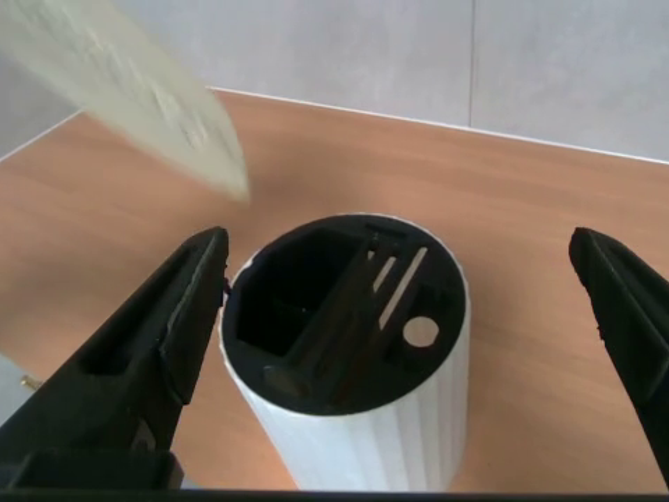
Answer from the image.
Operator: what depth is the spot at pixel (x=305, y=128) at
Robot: 82.4 centimetres from the camera.
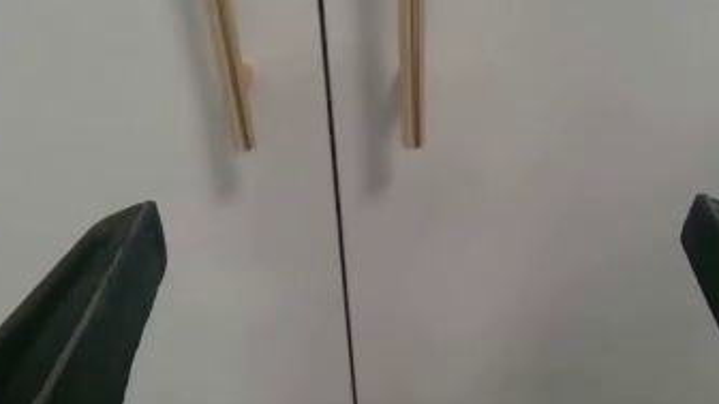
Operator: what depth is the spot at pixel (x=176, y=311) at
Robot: 43.6 centimetres from the camera.
